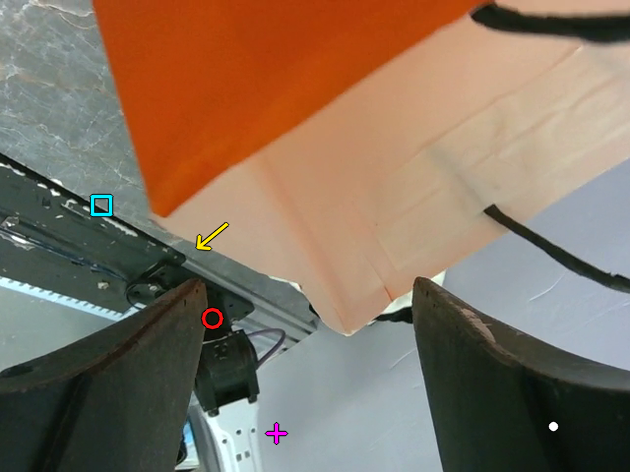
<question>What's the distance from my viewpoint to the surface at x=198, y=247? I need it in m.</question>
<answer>Roughly 0.50 m.</answer>
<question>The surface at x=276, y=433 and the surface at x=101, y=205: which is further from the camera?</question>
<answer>The surface at x=276, y=433.</answer>
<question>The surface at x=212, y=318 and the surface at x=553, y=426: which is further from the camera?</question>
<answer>The surface at x=212, y=318.</answer>
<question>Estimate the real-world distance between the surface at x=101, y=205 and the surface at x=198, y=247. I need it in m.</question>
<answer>Roughly 0.13 m.</answer>
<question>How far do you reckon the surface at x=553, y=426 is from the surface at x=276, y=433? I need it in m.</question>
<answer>Roughly 0.80 m.</answer>
